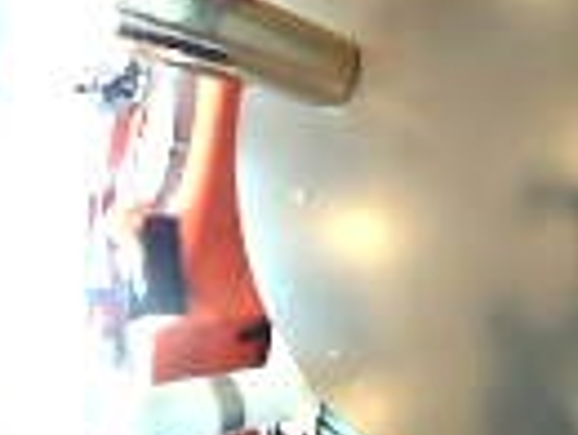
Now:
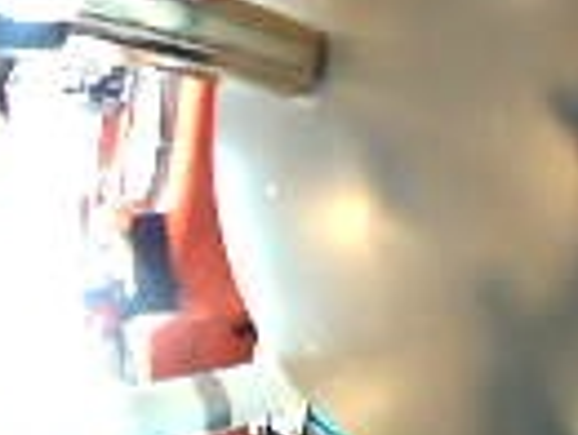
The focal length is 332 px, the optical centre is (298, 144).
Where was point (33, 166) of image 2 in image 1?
[44, 161]
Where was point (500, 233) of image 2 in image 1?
[519, 246]
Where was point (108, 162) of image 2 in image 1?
[119, 161]
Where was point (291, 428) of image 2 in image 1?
[301, 432]
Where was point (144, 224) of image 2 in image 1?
[156, 224]
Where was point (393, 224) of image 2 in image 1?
[414, 235]
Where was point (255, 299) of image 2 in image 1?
[277, 304]
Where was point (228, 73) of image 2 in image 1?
[261, 80]
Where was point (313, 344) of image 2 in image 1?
[335, 349]
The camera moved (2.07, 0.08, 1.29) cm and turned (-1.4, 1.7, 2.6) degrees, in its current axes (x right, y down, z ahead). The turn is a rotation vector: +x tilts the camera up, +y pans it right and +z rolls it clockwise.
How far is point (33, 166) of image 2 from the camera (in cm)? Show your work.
Match in image 1: (44, 161)
Lens distortion: too large to triangulate
Depth ≈ 418.7 cm
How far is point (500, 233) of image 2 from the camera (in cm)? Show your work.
Match in image 1: (519, 246)
Lens distortion: too large to triangulate
Depth ≈ 22.2 cm
